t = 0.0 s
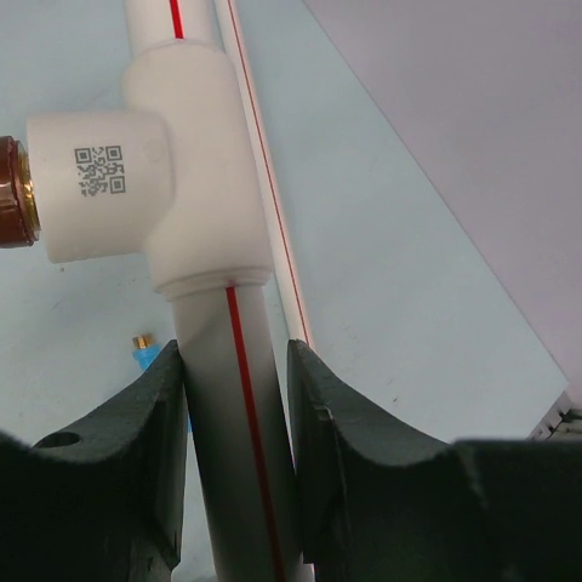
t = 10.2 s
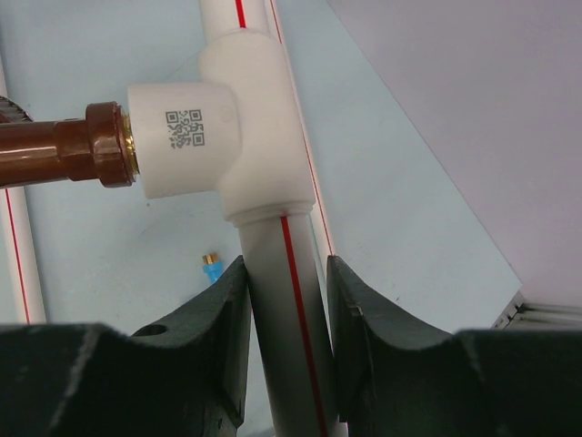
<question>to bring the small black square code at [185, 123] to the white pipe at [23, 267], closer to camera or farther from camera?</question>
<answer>Farther</answer>
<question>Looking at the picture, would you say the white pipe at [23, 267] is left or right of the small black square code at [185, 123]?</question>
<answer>Left</answer>
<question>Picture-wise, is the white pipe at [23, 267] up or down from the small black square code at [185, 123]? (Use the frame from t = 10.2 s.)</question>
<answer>Down</answer>
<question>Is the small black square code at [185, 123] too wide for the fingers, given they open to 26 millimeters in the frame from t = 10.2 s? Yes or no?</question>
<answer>No</answer>
